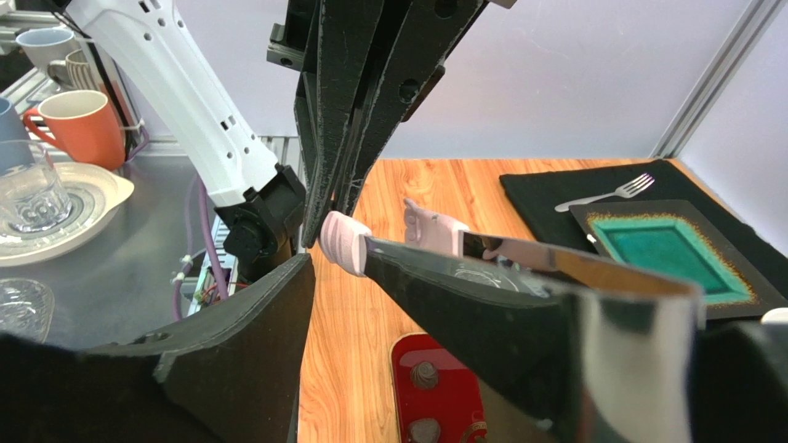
Query: With respect to the gripper, is the red tray at (447, 403) located on the left or on the right?
Result: right
Query: How far forward, along the gripper's axis, is the red tray at (447, 403) from the tips of the jaws?
Result: approximately 2.9cm
